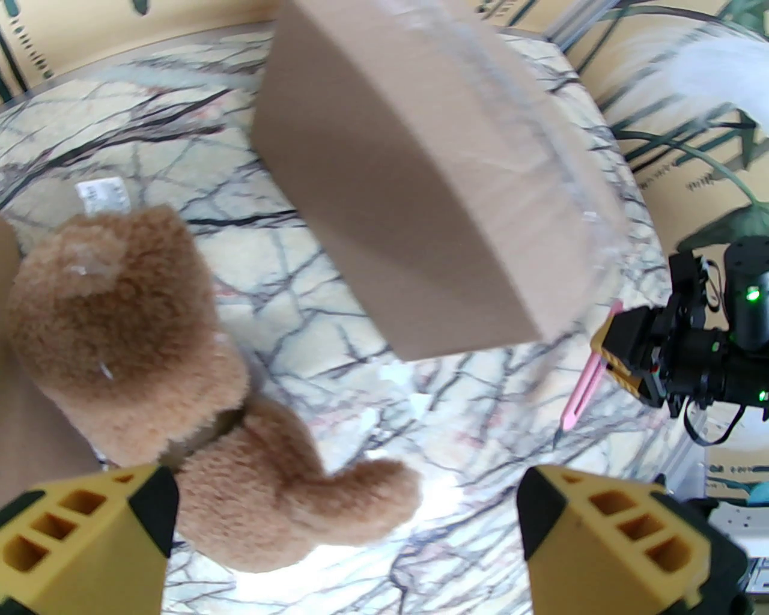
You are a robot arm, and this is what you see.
Input: Which edge of the image, left or right, is the gripper closer to than the plush toy is?
Output: Right
Input: To push the plush toy off the nearer of the photo's left and right edges, which side of it do I poke, left or right?
Output: Right
